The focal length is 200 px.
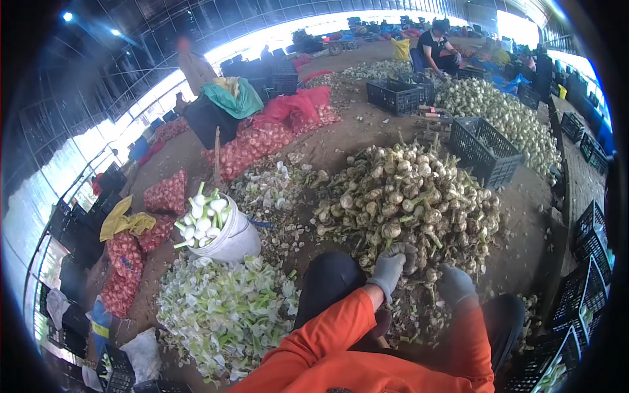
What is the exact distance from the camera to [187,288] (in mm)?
742

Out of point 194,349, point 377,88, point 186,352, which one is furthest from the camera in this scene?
point 377,88

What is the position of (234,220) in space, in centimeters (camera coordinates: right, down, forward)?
(-33.0, 7.2, 82.1)

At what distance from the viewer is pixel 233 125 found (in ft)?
5.362

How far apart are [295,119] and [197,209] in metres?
1.306

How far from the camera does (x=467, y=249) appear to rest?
60.4 centimetres

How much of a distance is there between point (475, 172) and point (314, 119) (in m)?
1.328

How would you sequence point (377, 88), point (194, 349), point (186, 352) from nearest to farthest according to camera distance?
1. point (194, 349)
2. point (186, 352)
3. point (377, 88)

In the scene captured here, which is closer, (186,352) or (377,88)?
(186,352)

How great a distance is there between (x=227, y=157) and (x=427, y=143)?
1517 millimetres

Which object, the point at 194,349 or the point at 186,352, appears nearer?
the point at 194,349

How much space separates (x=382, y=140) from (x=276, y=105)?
34.87 inches

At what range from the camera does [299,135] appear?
66.98 inches

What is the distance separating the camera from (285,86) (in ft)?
5.361

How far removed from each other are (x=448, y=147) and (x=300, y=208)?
111.4 cm

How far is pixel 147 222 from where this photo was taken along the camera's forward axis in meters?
1.327

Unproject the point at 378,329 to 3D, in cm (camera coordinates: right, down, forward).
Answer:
(25.4, 48.0, 63.2)

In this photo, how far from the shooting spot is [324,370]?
0.632 feet

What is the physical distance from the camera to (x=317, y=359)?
0.922 ft

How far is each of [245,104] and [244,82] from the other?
0.217 meters

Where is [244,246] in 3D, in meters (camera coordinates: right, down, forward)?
(-0.315, 0.201, 0.906)

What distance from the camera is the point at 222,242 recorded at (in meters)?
0.759
